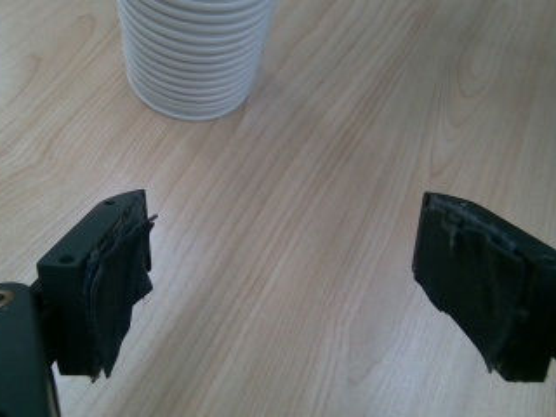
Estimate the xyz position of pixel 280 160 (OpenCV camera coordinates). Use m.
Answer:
(0.001, -0.026, 0.206)

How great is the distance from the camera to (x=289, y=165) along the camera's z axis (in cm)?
20.6

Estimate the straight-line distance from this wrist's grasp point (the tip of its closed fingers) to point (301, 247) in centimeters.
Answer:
7.6

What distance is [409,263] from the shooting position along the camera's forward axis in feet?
0.660

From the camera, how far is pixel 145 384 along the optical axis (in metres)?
0.146

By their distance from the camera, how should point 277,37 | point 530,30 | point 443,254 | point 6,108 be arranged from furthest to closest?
point 530,30, point 277,37, point 6,108, point 443,254

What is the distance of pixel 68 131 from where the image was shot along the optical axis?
181mm

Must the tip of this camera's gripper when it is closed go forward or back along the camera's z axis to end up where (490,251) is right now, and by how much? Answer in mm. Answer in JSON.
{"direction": "back", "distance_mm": 45}

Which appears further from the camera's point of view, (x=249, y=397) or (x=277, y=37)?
(x=277, y=37)

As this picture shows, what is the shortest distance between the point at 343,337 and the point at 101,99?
0.171 m

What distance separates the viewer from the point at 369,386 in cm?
17.0

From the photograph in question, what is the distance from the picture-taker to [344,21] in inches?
10.53

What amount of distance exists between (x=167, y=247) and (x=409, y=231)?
127mm

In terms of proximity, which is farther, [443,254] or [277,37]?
[277,37]

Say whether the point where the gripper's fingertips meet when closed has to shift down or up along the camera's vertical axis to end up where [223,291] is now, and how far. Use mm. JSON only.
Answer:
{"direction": "down", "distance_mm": 30}

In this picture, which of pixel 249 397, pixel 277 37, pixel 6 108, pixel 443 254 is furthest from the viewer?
pixel 277 37

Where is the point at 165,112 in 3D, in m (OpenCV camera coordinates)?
(-0.060, -0.052, 0.197)

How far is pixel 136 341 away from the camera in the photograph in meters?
0.151

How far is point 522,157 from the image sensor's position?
0.837ft

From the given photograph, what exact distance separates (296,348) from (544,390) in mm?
125

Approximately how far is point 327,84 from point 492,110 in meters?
0.118

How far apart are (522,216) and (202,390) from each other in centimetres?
20.5

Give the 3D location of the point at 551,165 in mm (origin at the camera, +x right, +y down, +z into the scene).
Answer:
(176, -28, 259)

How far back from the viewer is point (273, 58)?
236mm

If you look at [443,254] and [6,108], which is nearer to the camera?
[443,254]

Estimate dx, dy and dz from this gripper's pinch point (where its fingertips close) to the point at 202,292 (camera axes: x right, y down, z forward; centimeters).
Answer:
(-3.3, 3.0, 5.3)
